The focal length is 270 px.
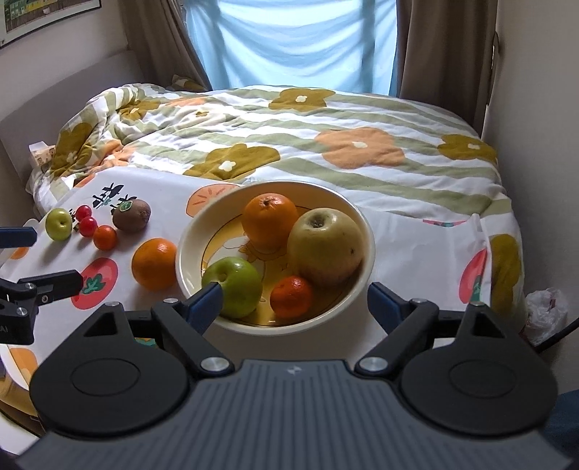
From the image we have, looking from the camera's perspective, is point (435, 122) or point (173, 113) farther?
point (173, 113)

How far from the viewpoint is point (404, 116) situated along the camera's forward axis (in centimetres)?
93.7

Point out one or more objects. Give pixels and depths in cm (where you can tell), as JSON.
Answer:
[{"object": "cream bowl", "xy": [188, 260], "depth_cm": 26.2}, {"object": "white plastic bag", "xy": [546, 311]}]

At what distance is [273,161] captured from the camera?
2.516 ft

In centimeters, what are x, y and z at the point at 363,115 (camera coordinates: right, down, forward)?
(27.0, -41.1, 94.8)

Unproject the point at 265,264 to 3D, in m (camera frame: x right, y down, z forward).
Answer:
(-0.028, 0.043, 0.278)

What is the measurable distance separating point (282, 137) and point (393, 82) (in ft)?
2.811

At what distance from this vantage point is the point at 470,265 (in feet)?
0.789

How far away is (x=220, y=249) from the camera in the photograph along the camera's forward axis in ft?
0.971

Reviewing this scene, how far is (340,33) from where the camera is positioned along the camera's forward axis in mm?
1195

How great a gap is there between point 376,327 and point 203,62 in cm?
187.0

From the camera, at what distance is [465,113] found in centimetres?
109.2

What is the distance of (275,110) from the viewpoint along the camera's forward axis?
3.512 feet

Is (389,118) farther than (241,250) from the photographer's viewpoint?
Yes

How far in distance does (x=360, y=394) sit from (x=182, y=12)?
1.967m

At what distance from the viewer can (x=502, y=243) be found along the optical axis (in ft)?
1.472

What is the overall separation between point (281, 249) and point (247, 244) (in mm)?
40

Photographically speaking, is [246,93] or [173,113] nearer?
[173,113]
